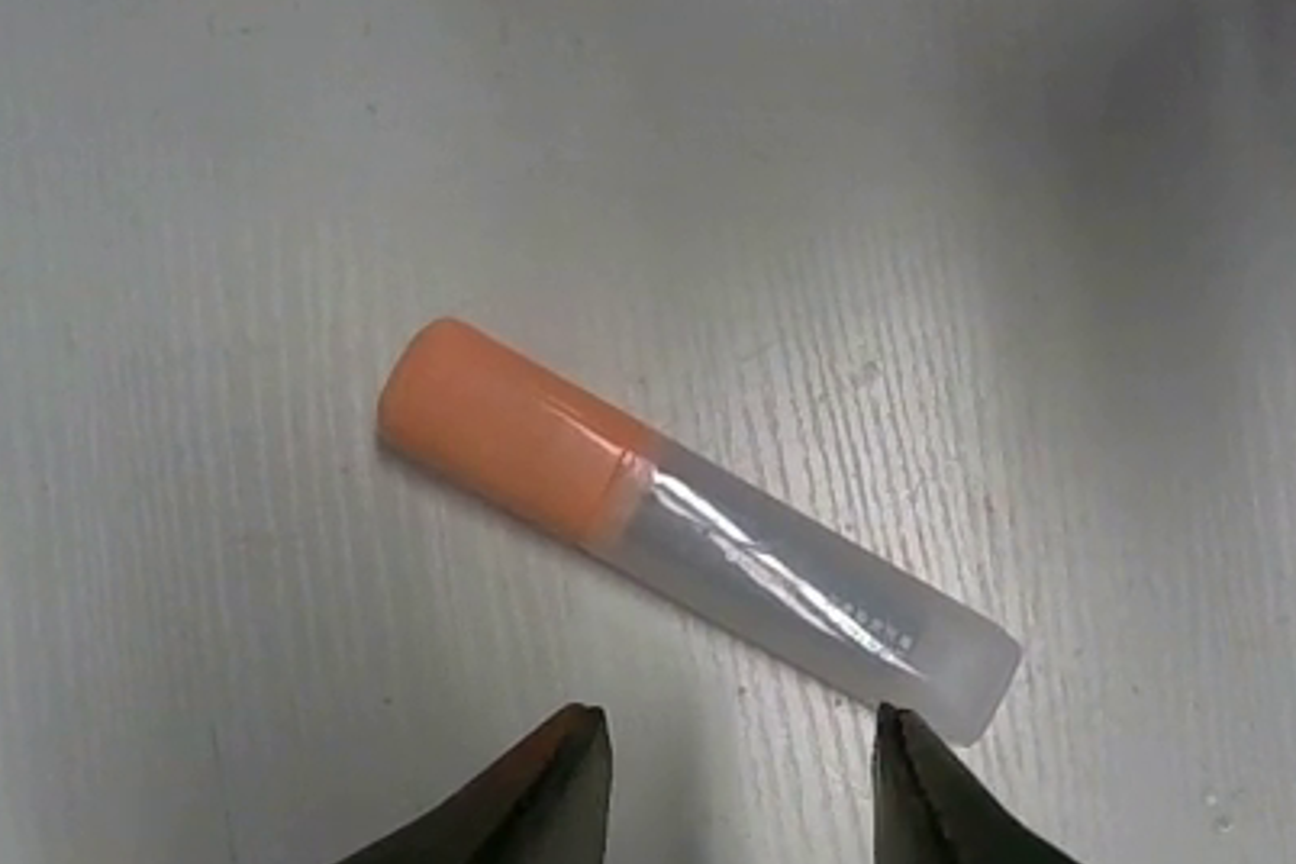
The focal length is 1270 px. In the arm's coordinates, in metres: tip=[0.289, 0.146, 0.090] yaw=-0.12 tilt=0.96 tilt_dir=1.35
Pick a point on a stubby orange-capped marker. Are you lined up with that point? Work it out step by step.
Stubby orange-capped marker: at (472, 411)
Spot straight below the gripper: (692, 720)
Error right in the image: about -0.038 m
Error up in the image: about 0.051 m
Image right, in the arm's axes = (cos(yaw), sin(yaw)) = (cos(-0.12), sin(-0.12)) = (0.993, -0.120)
Image up, in the arm's axes = (-sin(yaw), cos(yaw)) = (0.120, 0.993)
Move = error right * image right + error up * image up = -0.038 * (0.993, -0.120) + 0.051 * (0.120, 0.993) = (-0.032, 0.055) m
Goal = tip + move = (0.289, 0.146) + (-0.032, 0.055) = (0.257, 0.201) m
Length of the move = sqrt((-0.032)^2 + 0.055^2) = 0.064 m
Lined up (within 0.02 m)? 0.064 >= 0.02, so no
